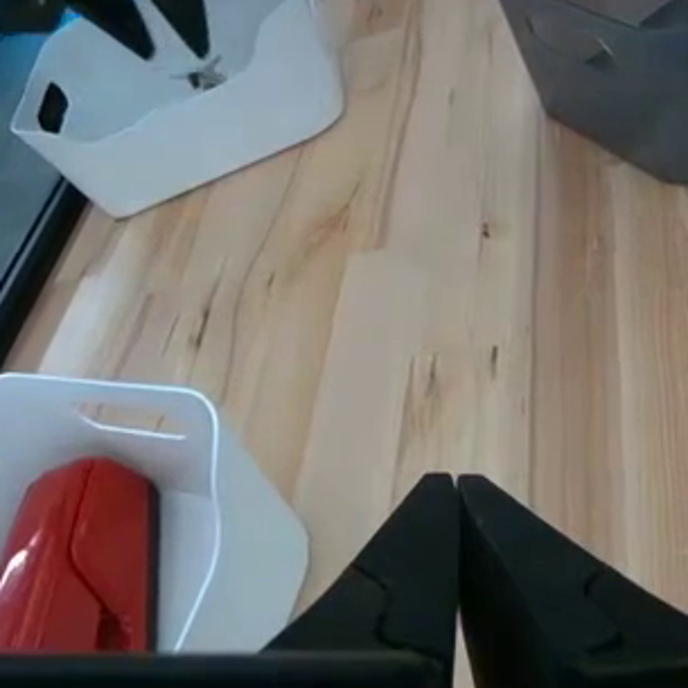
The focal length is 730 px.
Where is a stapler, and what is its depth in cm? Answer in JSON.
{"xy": [77, 587], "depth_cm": 26.0}
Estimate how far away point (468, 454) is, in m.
0.281
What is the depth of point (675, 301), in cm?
28.6
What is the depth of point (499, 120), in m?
0.395
